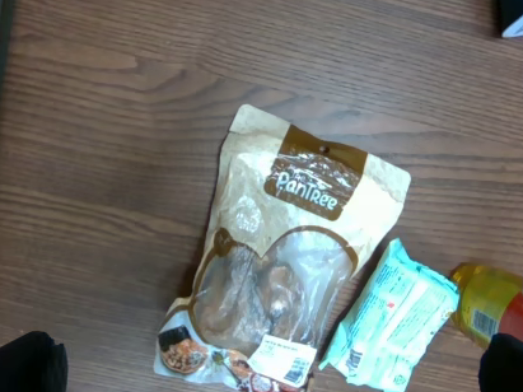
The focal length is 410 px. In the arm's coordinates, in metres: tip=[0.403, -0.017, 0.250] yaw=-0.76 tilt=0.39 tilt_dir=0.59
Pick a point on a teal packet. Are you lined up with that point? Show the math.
Teal packet: at (402, 309)
Going straight down, the gripper lands at: (232, 231)
Error right in the picture ≈ 0.141 m
Error up in the picture ≈ -0.065 m
Picture right, in the arm's axes = (cos(yaw), sin(yaw)) = (cos(-0.76), sin(-0.76)) = (0.725, -0.689)
Picture up, in the arm's axes = (-sin(yaw), cos(yaw)) = (0.689, 0.725)
Move = error right * picture right + error up * picture up = 0.141 * (0.725, -0.689) + (-0.065) * (0.689, 0.725) = (0.057, -0.144) m
New position = tip + move = (0.403, -0.017) + (0.057, -0.144) = (0.460, -0.161) m
Length of the move = sqrt(0.057^2 + (-0.144)^2) = 0.155 m
Lined up (within 0.02 m)? 0.155 >= 0.02, so no
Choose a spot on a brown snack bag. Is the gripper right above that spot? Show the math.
Brown snack bag: at (309, 195)
Going straight down, the gripper lands at: (232, 231)
Error right in the picture ≈ 0.064 m
Error up in the picture ≈ 0.027 m
Picture right, in the arm's axes = (cos(yaw), sin(yaw)) = (cos(-0.76), sin(-0.76)) = (0.725, -0.689)
Picture up, in the arm's axes = (-sin(yaw), cos(yaw)) = (0.689, 0.725)
Move = error right * picture right + error up * picture up = 0.064 * (0.725, -0.689) + 0.027 * (0.689, 0.725) = (0.065, -0.025) m
New position = tip + move = (0.403, -0.017) + (0.065, -0.025) = (0.468, -0.042) m
Length of the move = sqrt(0.065^2 + (-0.025)^2) = 0.070 m
Lined up (within 0.02 m)? 0.070 >= 0.02, so no
